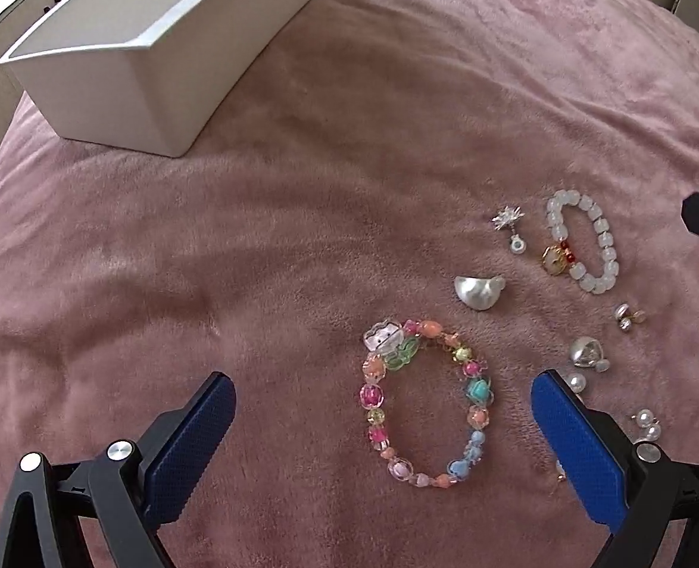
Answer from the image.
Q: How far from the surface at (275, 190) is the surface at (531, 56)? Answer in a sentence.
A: The surface at (275, 190) lies at a distance from the surface at (531, 56) of about 279 millimeters.
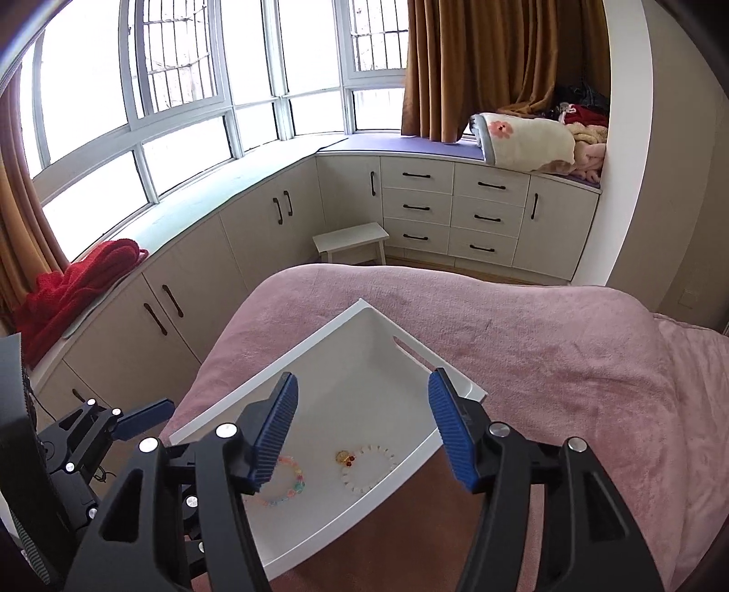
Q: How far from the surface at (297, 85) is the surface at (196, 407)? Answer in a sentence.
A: The surface at (297, 85) lies at a distance from the surface at (196, 407) of about 2182 millimeters.
